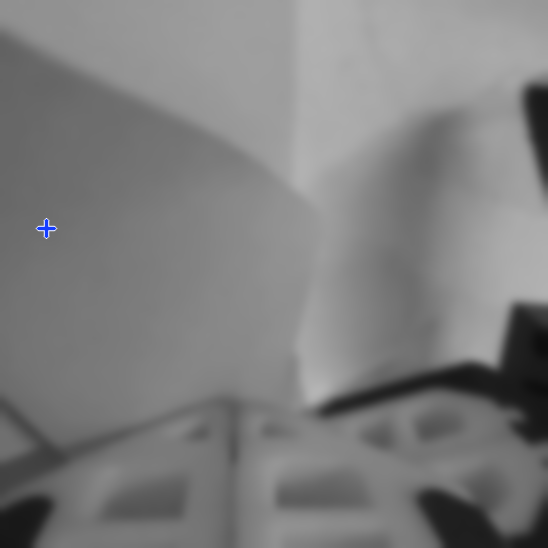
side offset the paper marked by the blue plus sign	Left: 1 in.
